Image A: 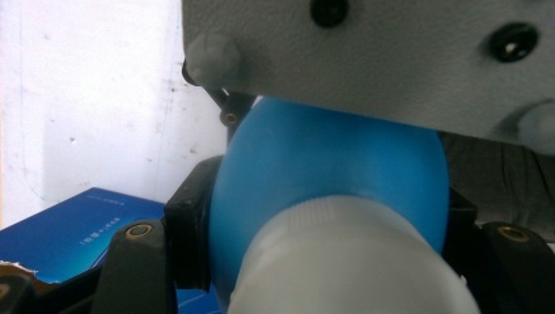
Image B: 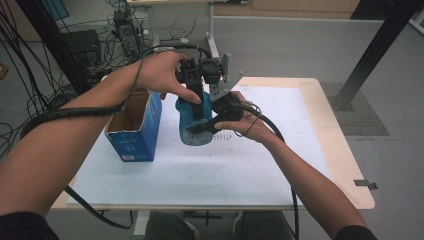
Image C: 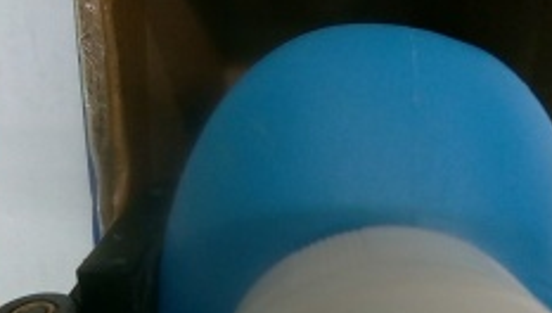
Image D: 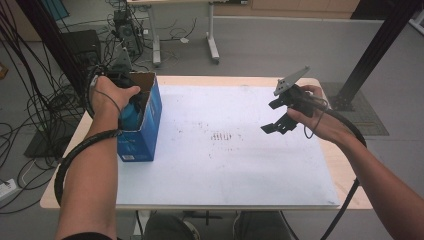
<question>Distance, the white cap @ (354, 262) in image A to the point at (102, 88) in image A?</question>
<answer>Somewhere around 0.381 m.</answer>
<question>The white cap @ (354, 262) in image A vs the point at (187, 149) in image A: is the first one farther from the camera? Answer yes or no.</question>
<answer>no</answer>
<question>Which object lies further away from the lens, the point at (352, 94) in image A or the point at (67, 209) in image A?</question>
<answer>Probably the point at (67, 209) in image A.</answer>
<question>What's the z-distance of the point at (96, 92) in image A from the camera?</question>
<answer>0.340 m, roughly.</answer>
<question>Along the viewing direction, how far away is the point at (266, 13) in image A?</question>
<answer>Depth: 0.046 m.</answer>
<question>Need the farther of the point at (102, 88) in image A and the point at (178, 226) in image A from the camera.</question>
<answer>That would be the point at (102, 88) in image A.</answer>
